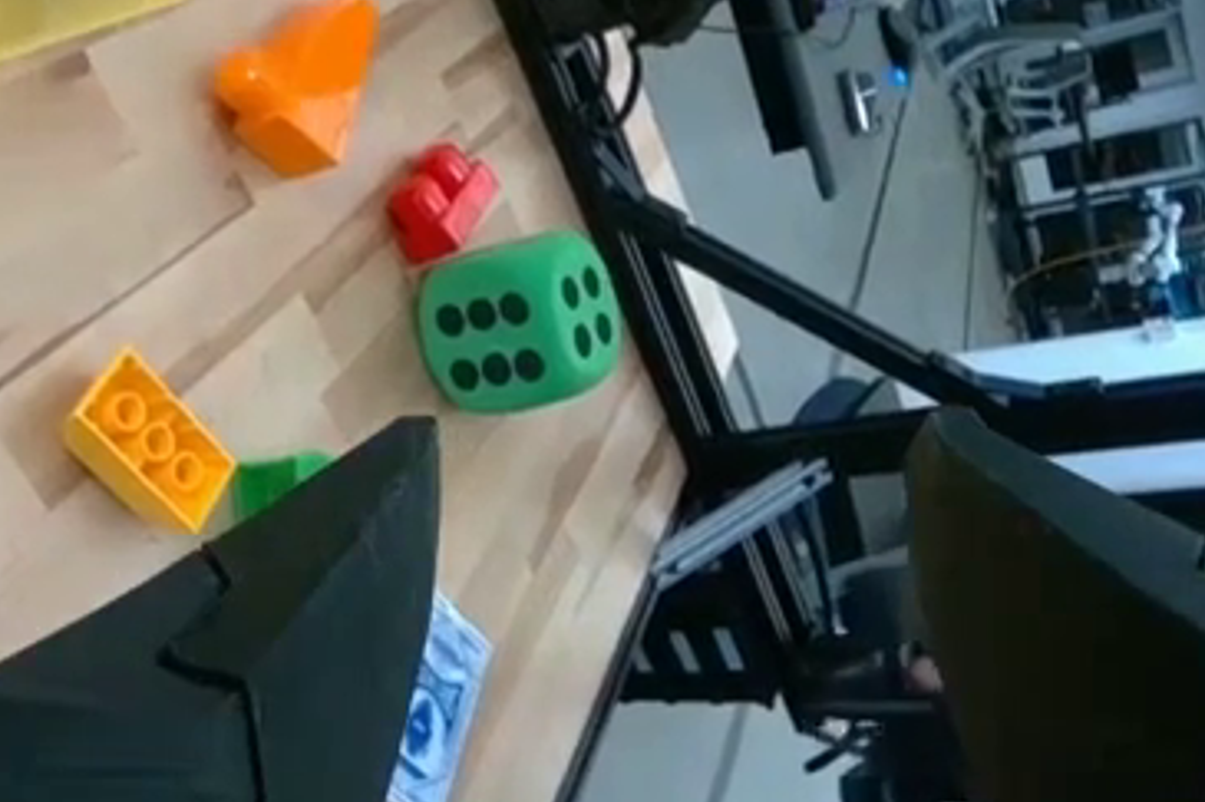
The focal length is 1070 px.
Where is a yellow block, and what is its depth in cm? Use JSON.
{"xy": [143, 440], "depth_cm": 36.6}
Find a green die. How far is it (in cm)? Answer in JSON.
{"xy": [516, 305], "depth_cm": 52.6}
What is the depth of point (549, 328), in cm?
52.2
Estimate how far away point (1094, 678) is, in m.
0.071
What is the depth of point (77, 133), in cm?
39.3
